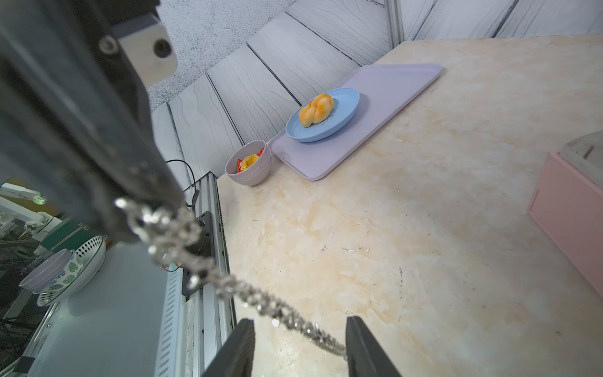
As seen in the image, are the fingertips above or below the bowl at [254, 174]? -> The fingertips appear below the bowl at [254, 174] in the image.
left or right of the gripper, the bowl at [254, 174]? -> Left, I think.
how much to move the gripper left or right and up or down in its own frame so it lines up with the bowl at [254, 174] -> It's 0.10 meters to the left and 0.08 meters down.
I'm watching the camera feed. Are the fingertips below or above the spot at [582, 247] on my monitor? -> The fingertips appear below the spot at [582, 247] in the image.
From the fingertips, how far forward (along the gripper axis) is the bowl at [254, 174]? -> The bowl at [254, 174] is 0.38 meters ahead.
